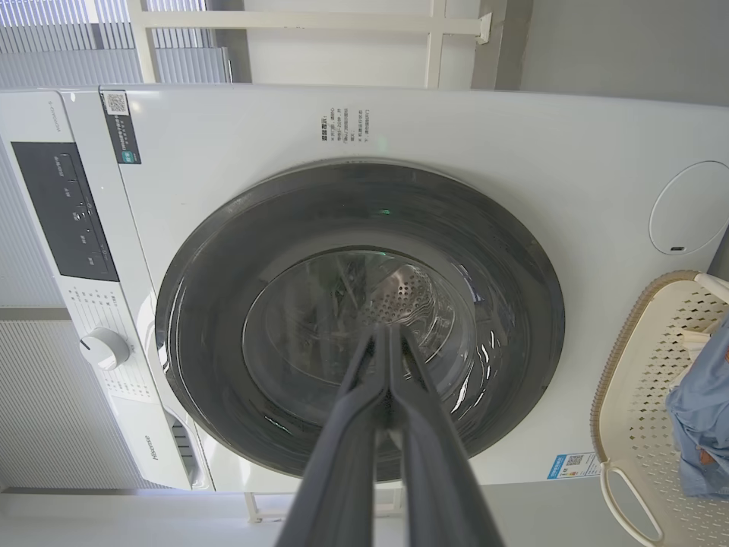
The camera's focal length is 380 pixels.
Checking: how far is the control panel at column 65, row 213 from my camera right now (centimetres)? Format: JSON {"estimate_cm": 38.5}
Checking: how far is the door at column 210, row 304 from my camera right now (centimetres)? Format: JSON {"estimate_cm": 39.5}
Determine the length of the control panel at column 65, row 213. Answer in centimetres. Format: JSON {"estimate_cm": 14.8}
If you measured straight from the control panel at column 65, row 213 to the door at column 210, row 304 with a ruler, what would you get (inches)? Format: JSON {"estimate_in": 7.1}
